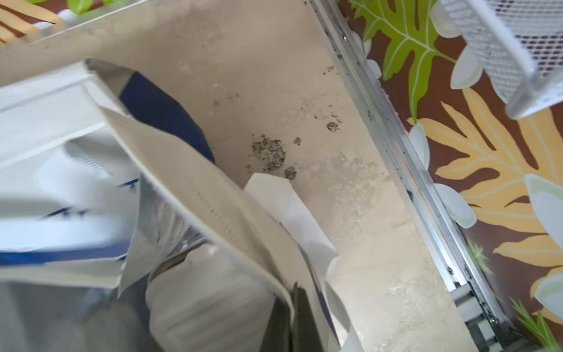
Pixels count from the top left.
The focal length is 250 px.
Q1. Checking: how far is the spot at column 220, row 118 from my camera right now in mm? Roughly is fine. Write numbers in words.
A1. Three hundred ninety-eight millimetres.

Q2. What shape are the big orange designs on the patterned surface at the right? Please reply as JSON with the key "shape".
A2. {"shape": "leaf with long rounded lobes"}

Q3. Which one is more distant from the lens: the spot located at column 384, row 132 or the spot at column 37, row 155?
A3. The spot located at column 384, row 132.

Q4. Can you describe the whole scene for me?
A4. A close view looks down on a beige surface with some dark specks on it, bordered by a metallic strip. White and blue items that look like bags or packaging fill the left side, partly blurred. Beyond the strip is a brown surface printed with colourful leaves, with part of a white perforated container in the top right corner.

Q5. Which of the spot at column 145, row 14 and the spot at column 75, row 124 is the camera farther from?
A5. The spot at column 145, row 14.

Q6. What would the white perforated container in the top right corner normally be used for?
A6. Holding or storing small items

